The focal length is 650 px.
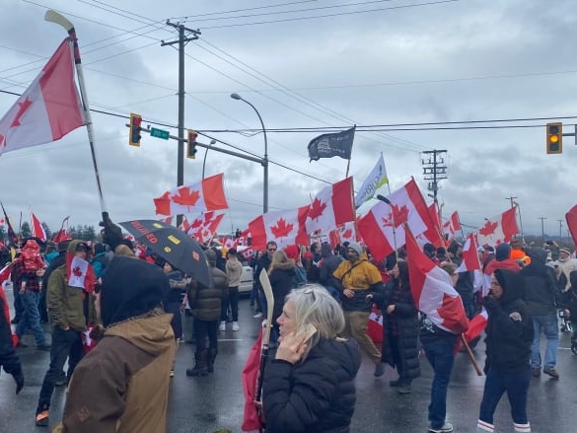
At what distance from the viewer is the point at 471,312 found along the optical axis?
38.9 feet

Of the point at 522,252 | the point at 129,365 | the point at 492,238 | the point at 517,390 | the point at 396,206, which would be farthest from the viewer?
the point at 492,238

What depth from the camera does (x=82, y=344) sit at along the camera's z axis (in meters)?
7.00

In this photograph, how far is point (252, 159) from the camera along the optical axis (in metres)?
24.9

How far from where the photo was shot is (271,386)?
2.98 meters

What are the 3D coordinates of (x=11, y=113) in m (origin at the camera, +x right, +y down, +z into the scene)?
(-2.78, -1.03, 6.35)

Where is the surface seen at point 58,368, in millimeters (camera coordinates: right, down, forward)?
(-2347, 1553, 6480)

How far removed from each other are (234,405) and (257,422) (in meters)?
4.14

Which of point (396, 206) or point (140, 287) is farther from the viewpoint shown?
point (396, 206)

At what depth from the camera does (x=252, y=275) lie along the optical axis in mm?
19297

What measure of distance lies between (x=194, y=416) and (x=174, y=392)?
3.70ft

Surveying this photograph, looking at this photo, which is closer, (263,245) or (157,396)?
(157,396)

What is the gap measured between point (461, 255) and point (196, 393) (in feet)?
23.6

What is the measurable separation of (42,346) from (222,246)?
1134cm

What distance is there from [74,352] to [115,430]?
4.90 metres

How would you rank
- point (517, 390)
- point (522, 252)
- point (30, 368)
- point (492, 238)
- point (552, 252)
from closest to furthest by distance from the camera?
point (517, 390) < point (30, 368) < point (522, 252) < point (492, 238) < point (552, 252)

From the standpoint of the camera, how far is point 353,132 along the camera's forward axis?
1825 centimetres

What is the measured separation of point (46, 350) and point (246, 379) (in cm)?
790

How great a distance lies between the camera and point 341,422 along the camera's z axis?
307cm

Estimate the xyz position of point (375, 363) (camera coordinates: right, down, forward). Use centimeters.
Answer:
(125, 212, 939)

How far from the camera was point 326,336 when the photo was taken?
10.4ft

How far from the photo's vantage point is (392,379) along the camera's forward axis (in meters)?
9.04
